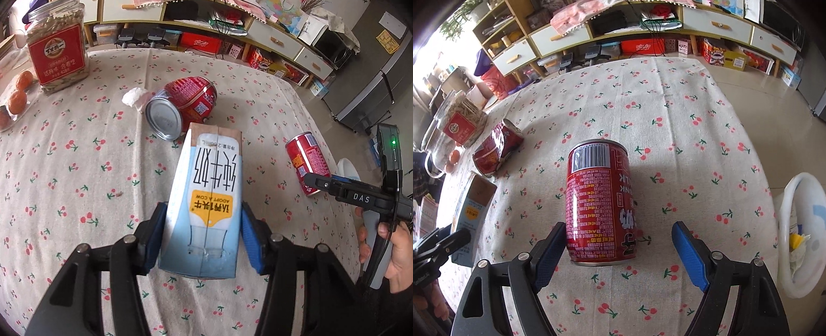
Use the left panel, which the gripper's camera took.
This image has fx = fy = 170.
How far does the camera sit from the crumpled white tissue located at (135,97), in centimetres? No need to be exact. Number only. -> 17
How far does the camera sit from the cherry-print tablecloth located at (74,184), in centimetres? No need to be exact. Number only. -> 12
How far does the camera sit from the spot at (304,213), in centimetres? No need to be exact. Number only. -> 20
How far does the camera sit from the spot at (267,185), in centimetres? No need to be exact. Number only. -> 20
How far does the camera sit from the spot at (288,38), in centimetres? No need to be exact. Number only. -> 80
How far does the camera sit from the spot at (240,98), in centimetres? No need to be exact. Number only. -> 26
